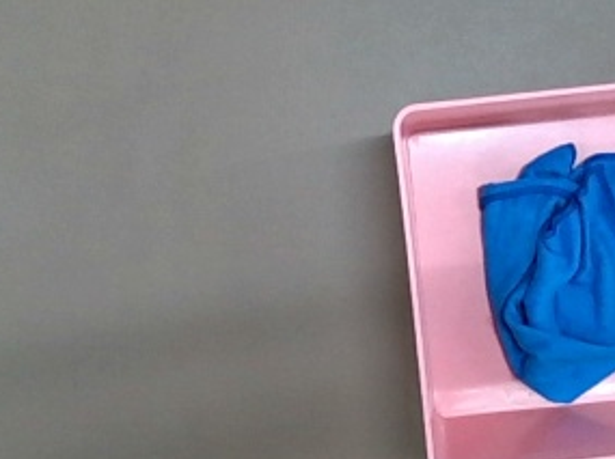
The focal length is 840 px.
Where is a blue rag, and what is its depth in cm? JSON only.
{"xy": [577, 307], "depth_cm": 59.6}
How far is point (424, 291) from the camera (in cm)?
62.7
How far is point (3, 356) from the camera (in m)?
0.642
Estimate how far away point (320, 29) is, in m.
0.596
